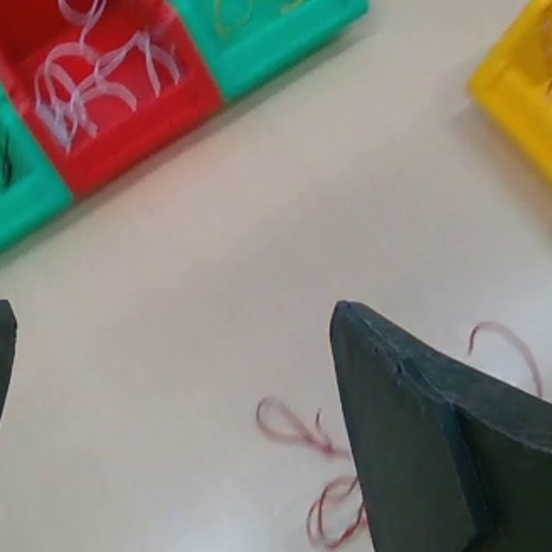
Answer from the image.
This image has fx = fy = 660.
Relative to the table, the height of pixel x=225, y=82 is 3.7 cm.
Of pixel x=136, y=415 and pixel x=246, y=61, pixel x=246, y=61 is higher.
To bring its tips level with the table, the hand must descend 24.0 cm.
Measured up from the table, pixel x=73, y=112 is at 1.8 cm.
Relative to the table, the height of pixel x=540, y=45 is 4.4 cm.
